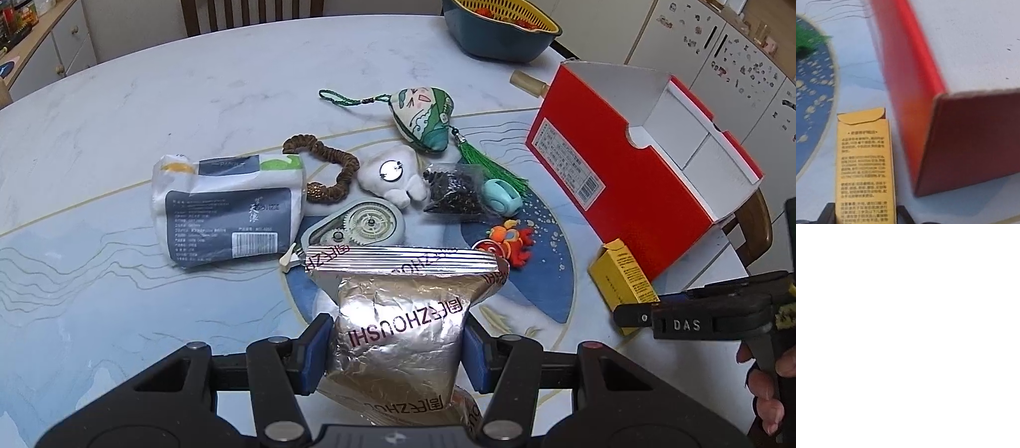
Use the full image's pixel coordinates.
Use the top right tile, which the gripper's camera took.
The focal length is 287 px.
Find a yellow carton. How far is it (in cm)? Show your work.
Pixel: (865, 178)
Edges: (835, 178), (894, 176)
Apparent span = √((894 - 835)² + (178 - 176)²) = 59 px
Real span ≈ 2.7 cm
Depth = focal length × real span / apparent span = 287 × 2.7 / 59 = 13.1 cm
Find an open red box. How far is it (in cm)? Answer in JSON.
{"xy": [1008, 36], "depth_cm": 21.2}
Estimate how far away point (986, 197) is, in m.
0.163
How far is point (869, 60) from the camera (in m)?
0.213
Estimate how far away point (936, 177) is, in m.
0.138
